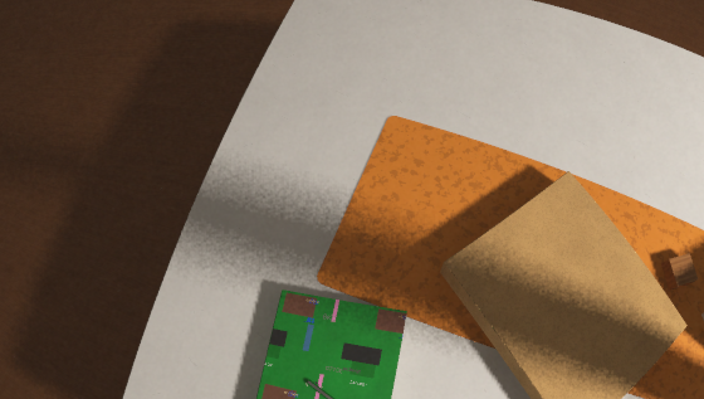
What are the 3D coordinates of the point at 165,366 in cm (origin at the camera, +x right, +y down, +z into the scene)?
(-22.2, 19.6, 44.5)

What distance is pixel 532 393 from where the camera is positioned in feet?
1.259

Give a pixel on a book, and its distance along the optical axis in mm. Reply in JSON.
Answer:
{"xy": [340, 366], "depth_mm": 410}

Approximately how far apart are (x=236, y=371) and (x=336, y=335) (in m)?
0.125

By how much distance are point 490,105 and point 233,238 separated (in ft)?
1.289

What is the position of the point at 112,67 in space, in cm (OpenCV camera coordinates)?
(-105.5, -61.1, 163.9)

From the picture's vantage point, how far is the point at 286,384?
40.5cm

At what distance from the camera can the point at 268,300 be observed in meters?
0.474

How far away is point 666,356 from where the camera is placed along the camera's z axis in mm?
395

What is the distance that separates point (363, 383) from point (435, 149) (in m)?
0.303

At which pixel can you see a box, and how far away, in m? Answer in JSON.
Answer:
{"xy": [566, 305], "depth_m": 0.403}

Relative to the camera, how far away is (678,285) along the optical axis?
0.413 meters

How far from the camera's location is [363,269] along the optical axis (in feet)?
1.575

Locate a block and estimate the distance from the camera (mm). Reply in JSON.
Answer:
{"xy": [679, 271], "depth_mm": 420}

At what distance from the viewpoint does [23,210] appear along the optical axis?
1346 millimetres

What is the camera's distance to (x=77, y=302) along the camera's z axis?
1154mm
